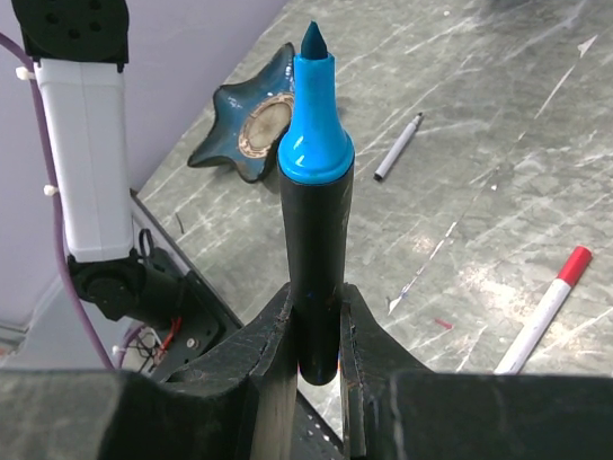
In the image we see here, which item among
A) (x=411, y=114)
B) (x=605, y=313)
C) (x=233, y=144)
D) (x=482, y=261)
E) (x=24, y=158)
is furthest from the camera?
(x=24, y=158)

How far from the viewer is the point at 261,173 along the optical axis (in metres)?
0.526

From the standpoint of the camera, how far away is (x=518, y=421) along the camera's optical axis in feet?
0.099

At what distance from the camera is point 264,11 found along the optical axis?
2.493 ft

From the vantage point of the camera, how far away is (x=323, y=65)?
0.082m

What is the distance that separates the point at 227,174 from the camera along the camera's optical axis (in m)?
0.626

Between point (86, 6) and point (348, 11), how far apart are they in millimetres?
434

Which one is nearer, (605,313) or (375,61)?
(605,313)

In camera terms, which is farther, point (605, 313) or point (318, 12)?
point (318, 12)

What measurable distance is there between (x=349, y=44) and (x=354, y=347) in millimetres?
579

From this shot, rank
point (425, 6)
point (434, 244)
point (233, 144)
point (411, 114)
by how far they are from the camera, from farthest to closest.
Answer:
point (233, 144), point (425, 6), point (411, 114), point (434, 244)

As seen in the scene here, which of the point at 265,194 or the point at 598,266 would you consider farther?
the point at 265,194

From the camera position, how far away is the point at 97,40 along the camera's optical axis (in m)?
0.302

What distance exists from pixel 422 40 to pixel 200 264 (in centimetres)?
38.7

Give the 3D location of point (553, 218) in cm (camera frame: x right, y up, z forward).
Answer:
(20.0, 1.0, 34.4)

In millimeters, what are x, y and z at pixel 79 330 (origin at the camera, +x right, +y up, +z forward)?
(-332, -148, 665)

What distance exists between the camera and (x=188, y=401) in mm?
43

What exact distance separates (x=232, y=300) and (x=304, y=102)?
0.445m

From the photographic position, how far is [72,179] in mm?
379

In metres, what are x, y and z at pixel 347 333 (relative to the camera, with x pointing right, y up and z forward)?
(0.009, -0.023, 0.099)

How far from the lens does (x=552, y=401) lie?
31 millimetres

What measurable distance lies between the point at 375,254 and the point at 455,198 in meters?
0.091

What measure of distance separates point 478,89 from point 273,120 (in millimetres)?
273
